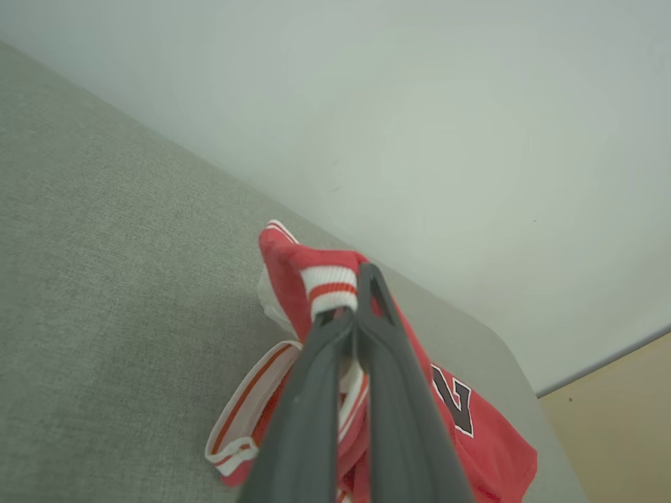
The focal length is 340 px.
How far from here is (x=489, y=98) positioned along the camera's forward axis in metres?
0.53

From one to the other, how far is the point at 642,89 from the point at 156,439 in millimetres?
778

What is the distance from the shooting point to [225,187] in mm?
380

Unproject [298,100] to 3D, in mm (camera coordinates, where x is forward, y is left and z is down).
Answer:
(496, 52, -215)

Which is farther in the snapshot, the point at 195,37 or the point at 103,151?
the point at 195,37

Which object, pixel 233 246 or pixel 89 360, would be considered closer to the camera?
pixel 89 360

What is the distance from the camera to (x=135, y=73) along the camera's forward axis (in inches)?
17.72

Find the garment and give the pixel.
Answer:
(294, 272)

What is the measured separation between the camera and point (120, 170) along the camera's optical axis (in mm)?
282

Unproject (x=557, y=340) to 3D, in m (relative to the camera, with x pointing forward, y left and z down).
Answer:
(0.939, -0.644, 0.258)

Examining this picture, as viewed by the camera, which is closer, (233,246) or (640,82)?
(233,246)

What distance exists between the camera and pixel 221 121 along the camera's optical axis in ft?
1.64

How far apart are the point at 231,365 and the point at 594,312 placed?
1006 millimetres

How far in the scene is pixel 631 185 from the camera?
633 millimetres

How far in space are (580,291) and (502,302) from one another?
8.10 inches

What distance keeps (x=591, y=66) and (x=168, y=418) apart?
690mm

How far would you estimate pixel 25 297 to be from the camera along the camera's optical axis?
17.2 cm

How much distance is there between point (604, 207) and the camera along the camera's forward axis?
66.1 centimetres
